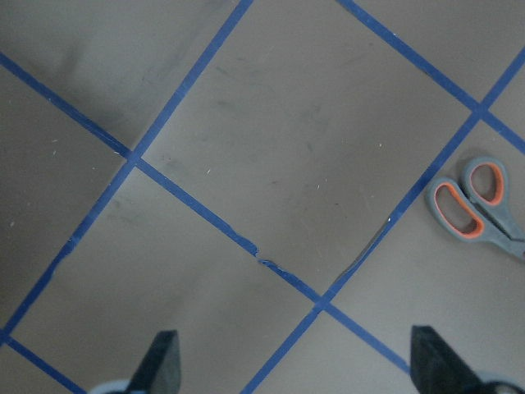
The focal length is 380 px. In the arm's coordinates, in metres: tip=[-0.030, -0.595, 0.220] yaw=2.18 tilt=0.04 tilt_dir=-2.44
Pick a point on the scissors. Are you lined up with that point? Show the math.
Scissors: pixel (496, 227)
Where the gripper would land: (279, 243)
Error right in the image: about 0.207 m
Error up in the image: about 0.012 m
Image right, in the arm's axes = (cos(yaw), sin(yaw)) = (cos(2.18), sin(2.18)) = (-0.572, 0.820)
Image up, in the arm's axes = (-sin(yaw), cos(yaw)) = (-0.820, -0.572)
Move = error right * image right + error up * image up = 0.207 * (-0.572, 0.820) + 0.012 * (-0.820, -0.572) = (-0.128, 0.163) m
New position = tip + move = (-0.030, -0.595) + (-0.128, 0.163) = (-0.158, -0.432) m
Length of the move = sqrt((-0.128)^2 + 0.163^2) = 0.207 m
Lined up (within 0.02 m)? 0.207 >= 0.02, so no
